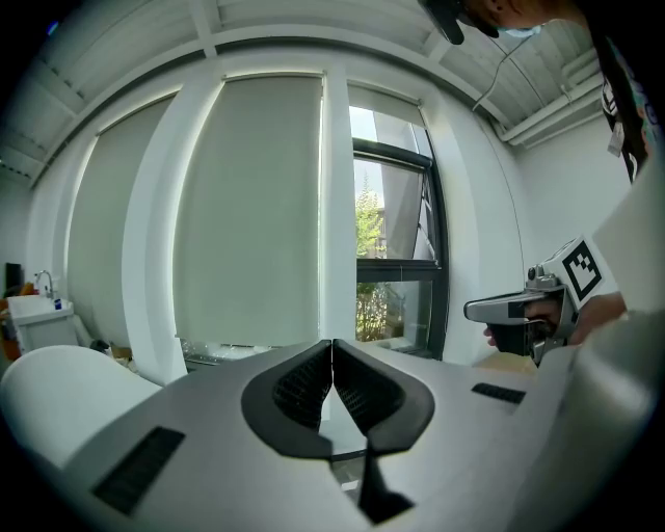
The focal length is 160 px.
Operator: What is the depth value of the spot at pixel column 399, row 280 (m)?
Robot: Roughly 1.008 m.
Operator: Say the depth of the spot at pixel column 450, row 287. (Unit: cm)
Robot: About 102.8 cm.
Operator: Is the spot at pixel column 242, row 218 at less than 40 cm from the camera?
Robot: No.
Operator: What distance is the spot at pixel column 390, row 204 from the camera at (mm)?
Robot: 1170 mm.
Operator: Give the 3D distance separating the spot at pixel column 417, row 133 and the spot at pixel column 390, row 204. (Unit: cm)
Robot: It's about 85.8 cm.
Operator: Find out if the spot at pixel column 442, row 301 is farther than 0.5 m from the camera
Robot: Yes.
